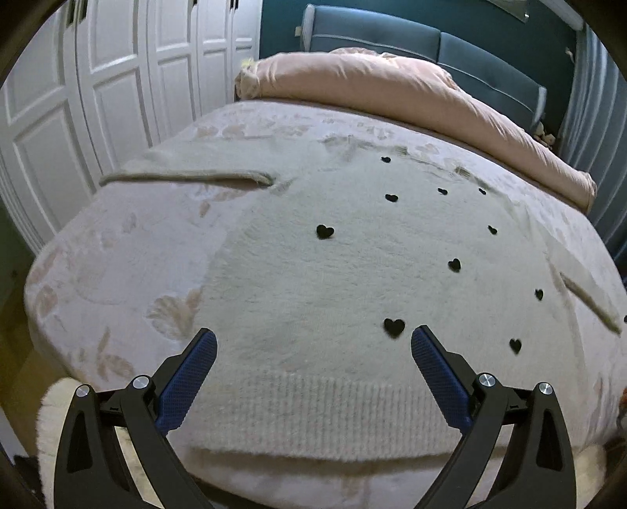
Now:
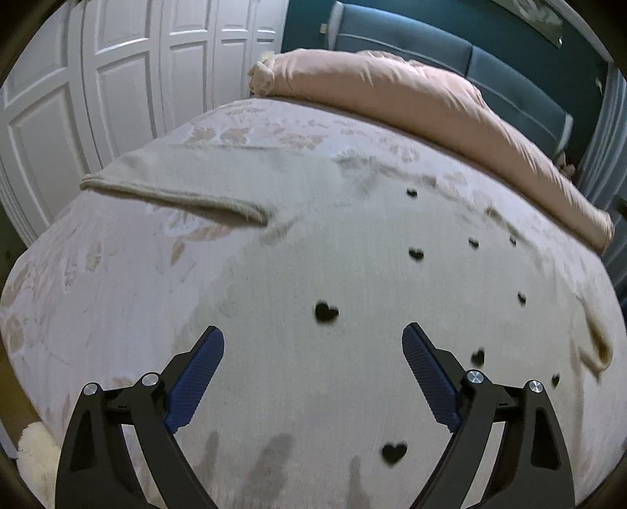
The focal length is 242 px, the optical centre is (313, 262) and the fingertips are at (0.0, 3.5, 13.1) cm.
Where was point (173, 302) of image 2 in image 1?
[206, 240]
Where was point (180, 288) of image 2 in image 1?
[210, 230]
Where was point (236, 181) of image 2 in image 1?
[243, 161]
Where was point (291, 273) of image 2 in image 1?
[295, 210]
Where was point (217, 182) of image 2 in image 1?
[229, 162]
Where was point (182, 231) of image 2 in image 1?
[205, 196]
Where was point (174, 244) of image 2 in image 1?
[201, 205]
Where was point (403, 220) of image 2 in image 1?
[380, 177]
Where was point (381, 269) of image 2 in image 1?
[364, 207]
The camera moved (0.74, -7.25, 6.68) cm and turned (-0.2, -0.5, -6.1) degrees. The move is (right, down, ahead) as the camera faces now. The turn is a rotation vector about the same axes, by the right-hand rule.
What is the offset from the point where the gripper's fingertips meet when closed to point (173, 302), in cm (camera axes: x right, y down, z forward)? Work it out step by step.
Match in image 1: (206, 240)
Lens distortion: too large to triangulate
Depth ≈ 17.5 cm
Right of the camera ≈ -11.7 cm
Down from the camera ≈ 3.3 cm
From the fingertips = (right, down, depth) - fingertips = (-11.7, 3.3, 17.5) - (0.0, 3.5, 13.1) = (-11.7, -0.2, 4.4) cm
Between the fingers? no
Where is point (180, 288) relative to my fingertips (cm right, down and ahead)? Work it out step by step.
Match in image 1: (210, 230)
Lens distortion: too large to triangulate
Depth ≈ 18.4 cm
Right of the camera ≈ -11.4 cm
Down from the camera ≈ 2.2 cm
From the fingertips = (right, down, depth) - fingertips = (-11.4, 2.2, 18.4) - (0.0, 3.5, 13.1) = (-11.4, -1.3, 5.3) cm
Between the fingers? no
